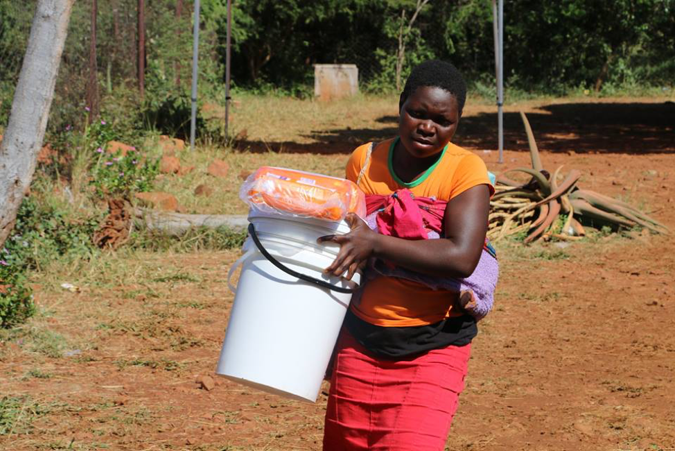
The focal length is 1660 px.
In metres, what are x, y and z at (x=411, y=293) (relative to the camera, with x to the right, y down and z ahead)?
(0.19, 0.17, 4.24)

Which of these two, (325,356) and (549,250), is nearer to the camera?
(325,356)

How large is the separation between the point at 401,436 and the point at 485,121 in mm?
28447

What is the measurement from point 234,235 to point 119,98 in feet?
19.9

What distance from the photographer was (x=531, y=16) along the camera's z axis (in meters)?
40.1

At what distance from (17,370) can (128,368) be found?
60 centimetres

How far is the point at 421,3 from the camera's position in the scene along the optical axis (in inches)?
1631

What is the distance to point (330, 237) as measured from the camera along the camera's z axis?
3870 mm

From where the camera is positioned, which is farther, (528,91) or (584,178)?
(528,91)

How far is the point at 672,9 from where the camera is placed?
28.7m

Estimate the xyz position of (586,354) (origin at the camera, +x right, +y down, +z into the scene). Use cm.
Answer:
(143, 74, 953)

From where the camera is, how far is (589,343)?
9.89 meters

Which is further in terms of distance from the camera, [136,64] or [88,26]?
[136,64]

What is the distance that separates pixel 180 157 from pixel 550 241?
6.35 metres

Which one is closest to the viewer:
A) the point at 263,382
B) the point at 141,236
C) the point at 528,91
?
the point at 263,382

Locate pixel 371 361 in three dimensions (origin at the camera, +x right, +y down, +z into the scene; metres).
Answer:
(0.09, 0.36, 4.36)

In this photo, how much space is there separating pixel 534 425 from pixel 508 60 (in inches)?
1452

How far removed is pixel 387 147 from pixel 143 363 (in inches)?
182

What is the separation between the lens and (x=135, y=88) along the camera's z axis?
820 inches

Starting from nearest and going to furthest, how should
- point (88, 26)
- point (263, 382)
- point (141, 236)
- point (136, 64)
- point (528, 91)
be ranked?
point (263, 382) → point (141, 236) → point (88, 26) → point (136, 64) → point (528, 91)

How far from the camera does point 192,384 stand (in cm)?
842

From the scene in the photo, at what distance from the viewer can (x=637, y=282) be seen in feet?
40.2

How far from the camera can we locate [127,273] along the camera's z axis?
459 inches
